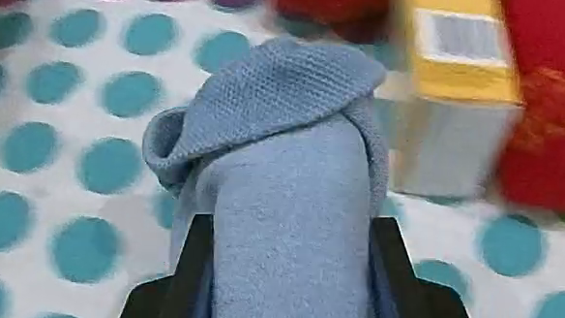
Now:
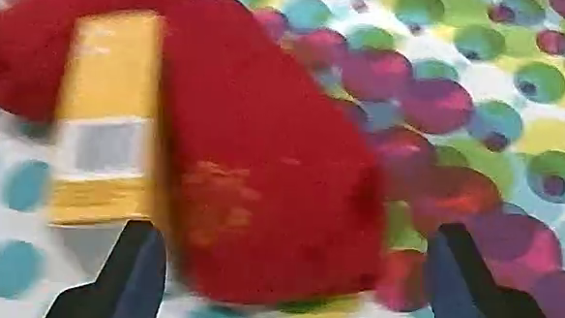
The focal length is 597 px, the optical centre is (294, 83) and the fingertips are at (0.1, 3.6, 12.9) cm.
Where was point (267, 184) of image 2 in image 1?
out of view
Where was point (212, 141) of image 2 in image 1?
[552, 50]
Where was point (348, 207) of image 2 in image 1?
out of view
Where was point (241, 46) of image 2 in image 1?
out of view
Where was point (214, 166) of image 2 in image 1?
[553, 73]
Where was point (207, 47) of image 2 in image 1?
out of view
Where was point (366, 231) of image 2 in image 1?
out of view
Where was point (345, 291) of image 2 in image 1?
out of view
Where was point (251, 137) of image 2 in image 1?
out of view
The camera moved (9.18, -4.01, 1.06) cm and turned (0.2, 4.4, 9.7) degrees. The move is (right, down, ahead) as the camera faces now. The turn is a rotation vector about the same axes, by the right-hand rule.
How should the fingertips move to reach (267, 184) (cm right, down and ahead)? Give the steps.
Match in image 1: out of view, so can't triangulate
Depth: about 16.4 cm
Right of the camera = (x - centre x) * depth / focal length = (267 - 294) * 16.4 / 597 = -0.7 cm
Down from the camera = (y - centre y) * depth / focal length = (184 - 83) * 16.4 / 597 = 2.8 cm
From the fingertips = (right, down, depth) - fingertips = (-0.7, 2.8, 16.4) - (0.1, 3.6, 12.9) = (-0.8, -0.8, 3.5) cm
Between the fingers? no
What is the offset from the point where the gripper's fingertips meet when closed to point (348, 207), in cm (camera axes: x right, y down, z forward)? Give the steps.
Match in image 1: out of view, so can't triangulate
Depth: about 16.5 cm
Right of the camera = (x - centre x) * depth / focal length = (348 - 294) * 16.5 / 597 = 1.5 cm
Down from the camera = (y - centre y) * depth / focal length = (207 - 83) * 16.5 / 597 = 3.4 cm
From the fingertips = (right, down, depth) - fingertips = (1.5, 3.4, 16.5) - (0.1, 3.6, 12.9) = (1.4, -0.2, 3.6) cm
Between the fingers? no
